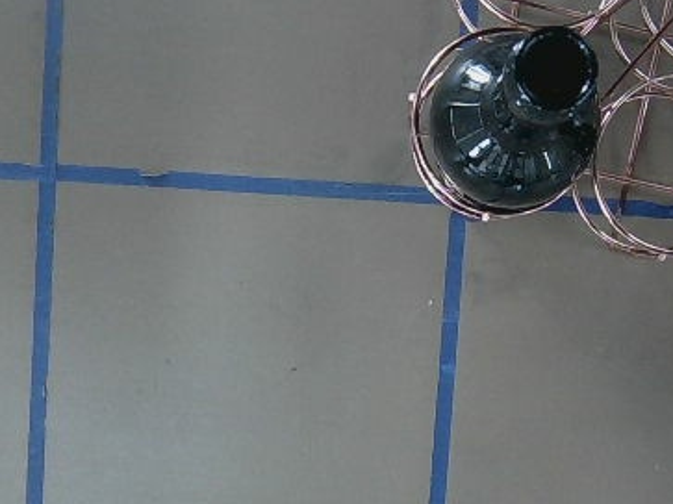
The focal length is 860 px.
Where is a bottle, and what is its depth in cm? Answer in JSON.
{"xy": [514, 102], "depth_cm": 26.5}
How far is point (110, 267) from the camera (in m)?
0.513
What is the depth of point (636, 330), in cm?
52.2
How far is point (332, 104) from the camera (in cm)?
50.9
